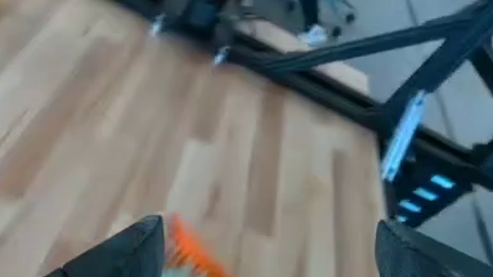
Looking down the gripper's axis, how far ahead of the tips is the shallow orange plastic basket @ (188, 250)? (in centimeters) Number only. 23.4
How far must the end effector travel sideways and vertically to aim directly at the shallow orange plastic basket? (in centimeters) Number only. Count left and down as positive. (5.6, 14.4)
